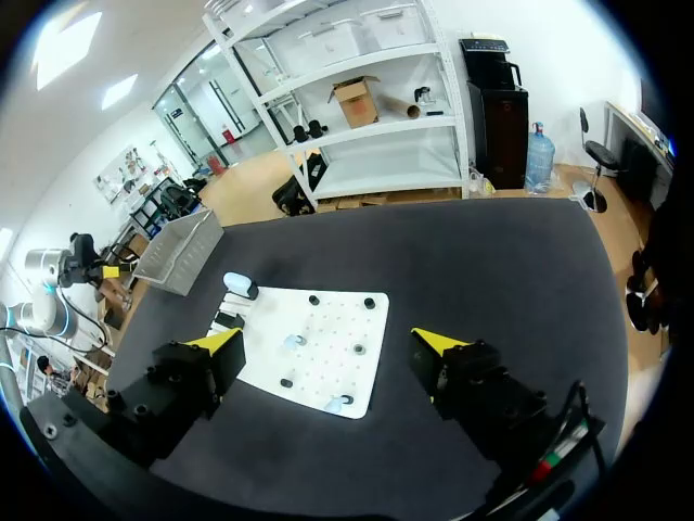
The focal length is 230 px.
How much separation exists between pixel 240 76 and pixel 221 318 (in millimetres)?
1439

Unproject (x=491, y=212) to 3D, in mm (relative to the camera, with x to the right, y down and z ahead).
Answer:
(258, -67, 306)

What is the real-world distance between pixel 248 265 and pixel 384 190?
1.25 meters

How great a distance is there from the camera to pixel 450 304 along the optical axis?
0.25 meters

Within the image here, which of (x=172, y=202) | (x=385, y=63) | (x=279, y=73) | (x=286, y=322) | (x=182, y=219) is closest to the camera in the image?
(x=286, y=322)

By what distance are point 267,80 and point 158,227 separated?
2704 millimetres

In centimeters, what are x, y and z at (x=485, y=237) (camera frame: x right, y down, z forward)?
(22.3, -2.4, 28.5)

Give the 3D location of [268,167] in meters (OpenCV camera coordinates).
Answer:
(-0.921, -1.207, 2.990)

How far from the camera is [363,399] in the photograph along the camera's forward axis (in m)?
0.21

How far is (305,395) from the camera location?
0.770ft

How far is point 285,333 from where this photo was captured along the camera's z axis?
30.3 centimetres

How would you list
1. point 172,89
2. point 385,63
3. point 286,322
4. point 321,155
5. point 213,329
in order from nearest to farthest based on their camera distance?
point 286,322 → point 213,329 → point 385,63 → point 321,155 → point 172,89

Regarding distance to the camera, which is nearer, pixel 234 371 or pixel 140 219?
pixel 234 371

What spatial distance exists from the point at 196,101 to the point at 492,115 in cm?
432.2

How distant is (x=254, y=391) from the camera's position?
0.855 ft

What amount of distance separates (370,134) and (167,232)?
1129mm

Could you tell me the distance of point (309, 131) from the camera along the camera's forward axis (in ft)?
4.41

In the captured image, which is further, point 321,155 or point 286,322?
point 321,155

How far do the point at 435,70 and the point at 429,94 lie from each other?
0.25 meters

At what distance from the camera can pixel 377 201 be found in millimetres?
1561

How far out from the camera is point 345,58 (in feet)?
3.69

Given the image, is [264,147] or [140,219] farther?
[264,147]

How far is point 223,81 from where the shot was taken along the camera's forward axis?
258.5 centimetres
